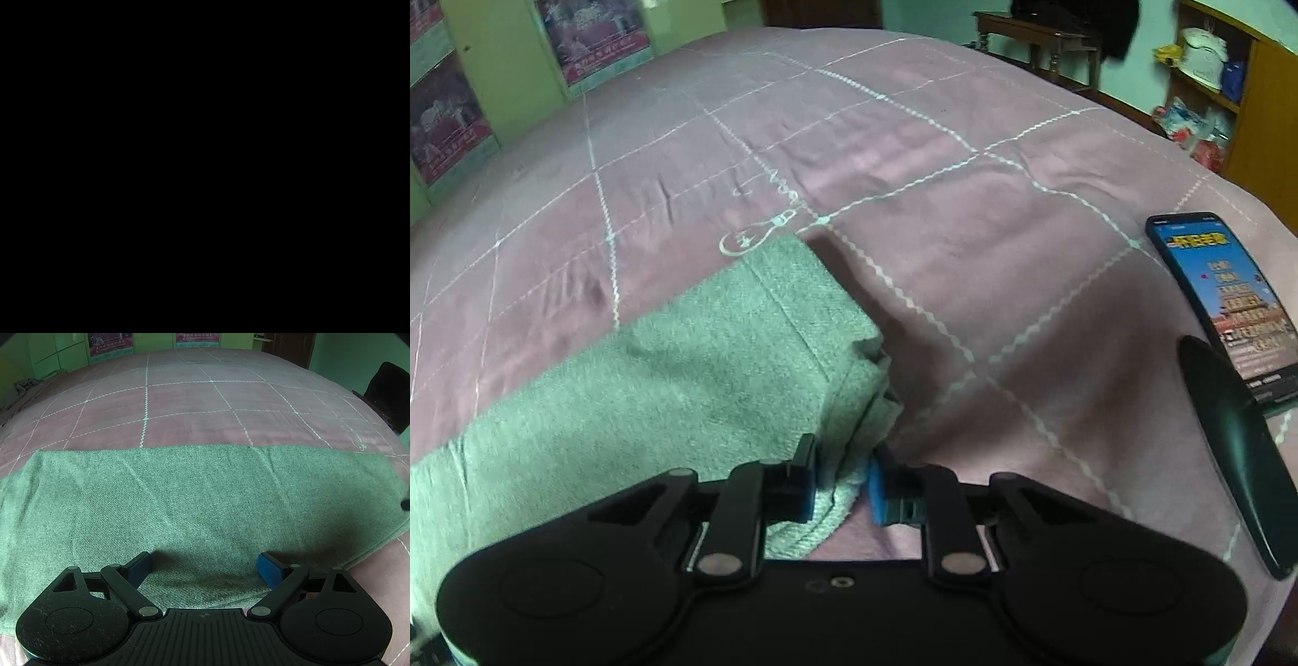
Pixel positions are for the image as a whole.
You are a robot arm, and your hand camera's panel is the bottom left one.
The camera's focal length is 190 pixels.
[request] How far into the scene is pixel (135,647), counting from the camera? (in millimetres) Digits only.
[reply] 42
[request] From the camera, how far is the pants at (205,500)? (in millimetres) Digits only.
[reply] 177
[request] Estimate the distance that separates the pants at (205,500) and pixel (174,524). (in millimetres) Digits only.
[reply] 37
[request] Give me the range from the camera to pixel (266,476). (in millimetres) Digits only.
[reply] 192
